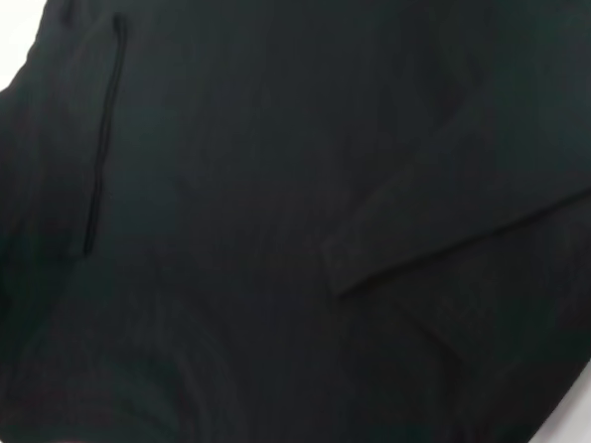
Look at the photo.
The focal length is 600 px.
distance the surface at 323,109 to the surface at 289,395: 135 mm
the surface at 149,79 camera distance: 397 mm
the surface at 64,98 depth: 452 mm
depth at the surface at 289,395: 265 mm
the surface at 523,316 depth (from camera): 208 mm
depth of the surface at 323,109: 294 mm
